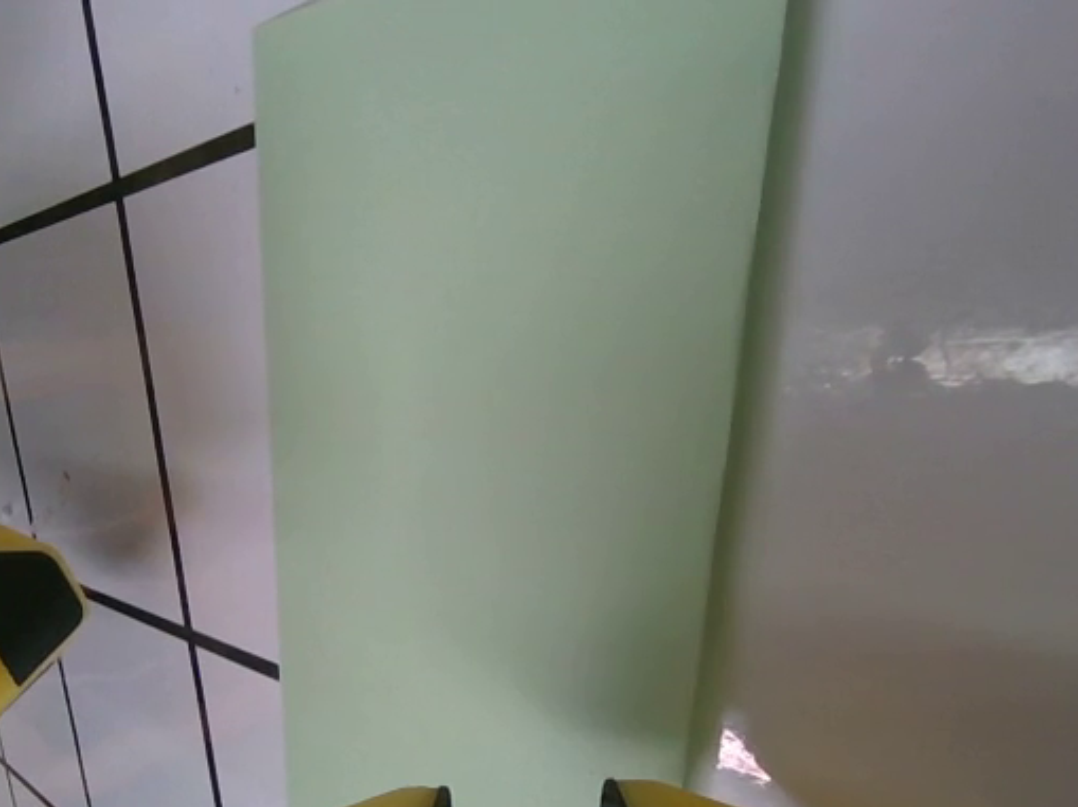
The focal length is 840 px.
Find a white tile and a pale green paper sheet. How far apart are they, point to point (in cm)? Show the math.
White tile: pixel (193, 227), depth: about 15.7 cm
Pale green paper sheet: pixel (513, 185), depth: about 10.4 cm
Offset across the image: about 6.2 cm
Depth offset = 15.7 - 10.4 = 5.3 cm
Distance = sqrt(offset across the image^2 + depth offset^2) = sqrt(6.2^2 + 5.3^2) = 8.2 cm
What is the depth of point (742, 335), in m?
0.088
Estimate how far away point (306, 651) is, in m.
0.162
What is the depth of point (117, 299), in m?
0.186
